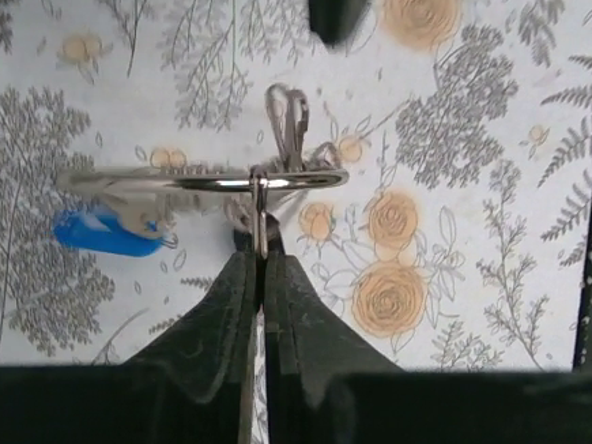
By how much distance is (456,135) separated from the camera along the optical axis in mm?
298

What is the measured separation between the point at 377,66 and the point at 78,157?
148 millimetres

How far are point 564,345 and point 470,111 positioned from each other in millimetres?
143

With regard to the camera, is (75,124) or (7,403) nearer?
(7,403)

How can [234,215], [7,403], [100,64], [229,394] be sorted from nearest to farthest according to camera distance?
[7,403], [229,394], [100,64], [234,215]

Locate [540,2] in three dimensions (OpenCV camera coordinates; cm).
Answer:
(12.5, -11.3, 29.7)

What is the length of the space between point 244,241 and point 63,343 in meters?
0.097

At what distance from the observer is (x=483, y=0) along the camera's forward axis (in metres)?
0.290

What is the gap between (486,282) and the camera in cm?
31.6

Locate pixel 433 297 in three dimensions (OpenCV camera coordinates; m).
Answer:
(0.072, 0.039, 0.310)

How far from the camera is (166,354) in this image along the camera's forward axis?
0.082 metres

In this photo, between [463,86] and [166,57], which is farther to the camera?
[463,86]

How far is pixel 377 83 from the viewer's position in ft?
0.934

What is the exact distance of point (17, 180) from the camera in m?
0.255

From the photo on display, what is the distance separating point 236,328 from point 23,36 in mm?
212

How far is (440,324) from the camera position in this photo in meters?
0.314

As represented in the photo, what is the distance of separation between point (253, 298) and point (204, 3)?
193mm

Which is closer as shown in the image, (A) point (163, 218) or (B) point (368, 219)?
(A) point (163, 218)

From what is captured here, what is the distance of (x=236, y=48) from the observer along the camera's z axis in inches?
10.51

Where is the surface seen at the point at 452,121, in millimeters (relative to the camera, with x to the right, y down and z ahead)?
(79, -51, 297)

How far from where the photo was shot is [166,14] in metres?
0.257

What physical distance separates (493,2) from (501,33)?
0.016 metres

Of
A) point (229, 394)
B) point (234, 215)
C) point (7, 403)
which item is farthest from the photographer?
point (234, 215)
